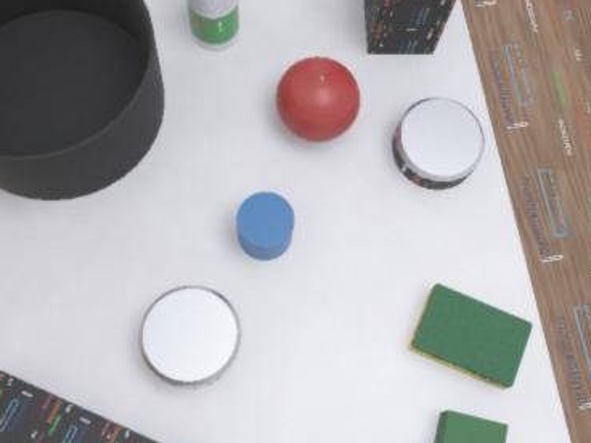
Q1. Distance of the bottle at (212, 4) from the lens (meters)?
A1. Roughly 0.744 m.

Q2. The can at (437, 143): less than 0.37 m from camera? Write 1 for yes and 0 for no.
A2. 0

Q3. What's the camera's distance to the surface at (479, 45) (meters)?
A3. Roughly 1.710 m.

Q4. Measure how far the surface at (545, 39) and the bottle at (212, 4) are from each other. Answer in meters.
A4. Roughly 1.163 m.

Q5. Determine whether the surface at (545, 39) or the surface at (77, 191) is closer to the camera.
A5. The surface at (77, 191).

Q6. depth from camera for the surface at (52, 0)
Answer in meters.
A6. Roughly 0.806 m.

Q7. Which is closer to where the photo was taken from, the surface at (44, 58) or the surface at (191, 379)?
A7. The surface at (191, 379).

